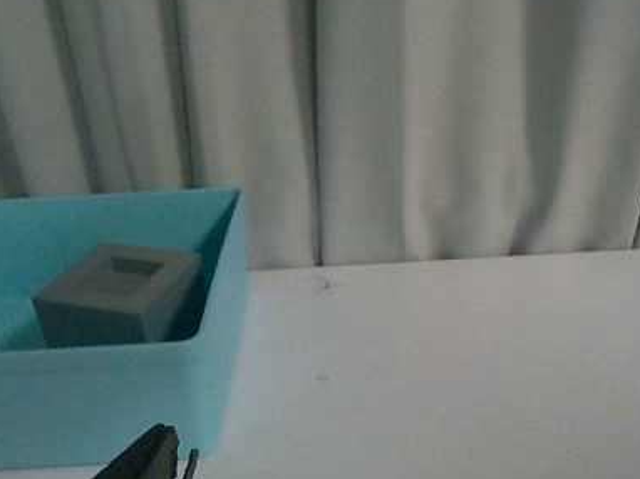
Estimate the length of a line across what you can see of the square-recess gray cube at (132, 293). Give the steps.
True span ≈ 11.0 cm
Endpoints: (34, 297), (189, 291)
Span in the image = √((189 − 34)² + (297 − 291)²) = 155 px
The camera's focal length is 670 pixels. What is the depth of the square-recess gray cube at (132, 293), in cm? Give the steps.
Distance from the camera = focal length × true span / span in the image = 670 × 11.0 / 155 = 47.5 cm
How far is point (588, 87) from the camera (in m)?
0.585
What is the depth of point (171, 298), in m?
0.501
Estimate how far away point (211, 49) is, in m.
0.552
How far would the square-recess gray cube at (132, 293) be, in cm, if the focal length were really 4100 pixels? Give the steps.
Distance from the camera = focal length × true span / span in the image = 4100 × 11.0 / 155 = 291.0 cm
